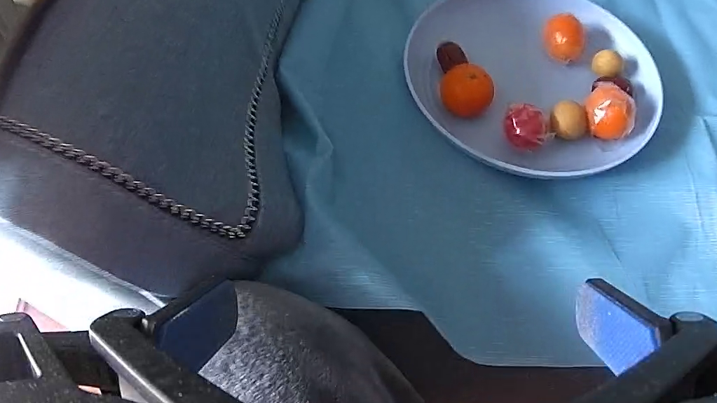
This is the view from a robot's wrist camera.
| the red fruit at (x=523, y=123) distance to camera | 13.6 inches |
| point-to-point distance the red fruit at (x=523, y=123)–the oval orange fruit at (x=465, y=85) | 1.9 inches |
| width of the oval orange fruit at (x=465, y=85) | 1.5 inches |
